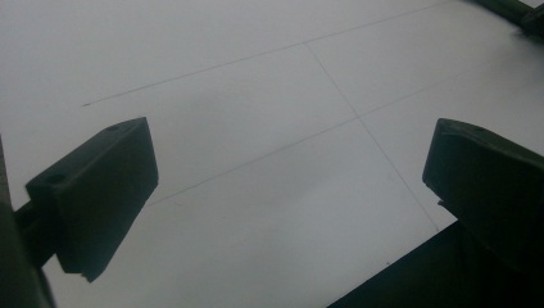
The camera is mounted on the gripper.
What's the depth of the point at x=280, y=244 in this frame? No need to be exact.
18 cm, roughly.

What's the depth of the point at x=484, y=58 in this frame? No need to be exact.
30 cm, roughly.

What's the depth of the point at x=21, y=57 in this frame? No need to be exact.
21 cm, roughly.

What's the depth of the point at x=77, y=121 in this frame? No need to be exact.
20 cm, roughly.

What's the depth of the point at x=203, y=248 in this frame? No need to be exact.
18 cm, roughly.

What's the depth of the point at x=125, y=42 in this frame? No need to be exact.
24 cm, roughly.

